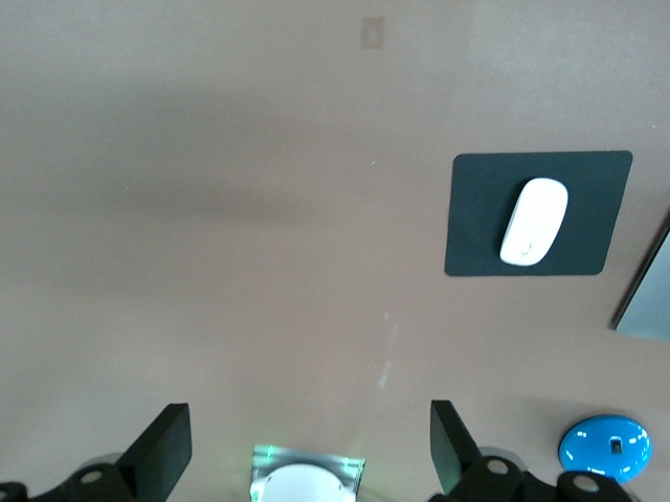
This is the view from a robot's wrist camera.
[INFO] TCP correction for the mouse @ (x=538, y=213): 24.6 cm right, 8.4 cm up
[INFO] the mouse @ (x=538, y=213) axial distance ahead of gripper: 32.2 cm
